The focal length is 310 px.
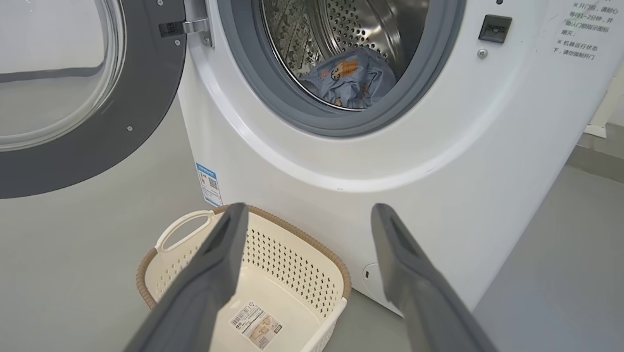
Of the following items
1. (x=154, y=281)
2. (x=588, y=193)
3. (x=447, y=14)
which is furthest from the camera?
(x=588, y=193)

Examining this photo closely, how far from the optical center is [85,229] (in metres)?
0.643

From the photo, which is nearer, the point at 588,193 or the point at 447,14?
the point at 447,14

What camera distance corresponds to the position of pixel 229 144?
1.740 ft

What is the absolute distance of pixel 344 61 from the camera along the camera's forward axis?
0.532 meters

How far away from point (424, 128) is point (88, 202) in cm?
76.4

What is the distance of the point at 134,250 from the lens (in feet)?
1.982

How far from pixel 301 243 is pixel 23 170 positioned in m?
0.390

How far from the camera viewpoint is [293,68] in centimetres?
57.1

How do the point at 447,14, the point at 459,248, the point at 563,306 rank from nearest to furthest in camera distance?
the point at 447,14
the point at 459,248
the point at 563,306

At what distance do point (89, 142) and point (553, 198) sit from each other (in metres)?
0.962

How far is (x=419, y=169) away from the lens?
0.354 metres

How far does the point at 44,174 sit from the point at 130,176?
431 mm

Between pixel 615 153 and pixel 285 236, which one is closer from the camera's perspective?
pixel 285 236

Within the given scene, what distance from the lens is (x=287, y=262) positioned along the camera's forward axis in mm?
536

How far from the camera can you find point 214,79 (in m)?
0.485

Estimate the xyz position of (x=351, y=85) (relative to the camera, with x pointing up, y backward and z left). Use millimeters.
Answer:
(150, -505, -64)

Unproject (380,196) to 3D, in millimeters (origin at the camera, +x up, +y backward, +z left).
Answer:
(-25, -393, -84)

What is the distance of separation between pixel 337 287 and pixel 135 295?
1.160 feet

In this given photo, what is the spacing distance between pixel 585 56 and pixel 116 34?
0.463 meters

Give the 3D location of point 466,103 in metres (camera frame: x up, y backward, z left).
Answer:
(0.069, -0.295, -0.145)

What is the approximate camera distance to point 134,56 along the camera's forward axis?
38.2cm

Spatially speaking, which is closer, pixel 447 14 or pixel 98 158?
pixel 447 14
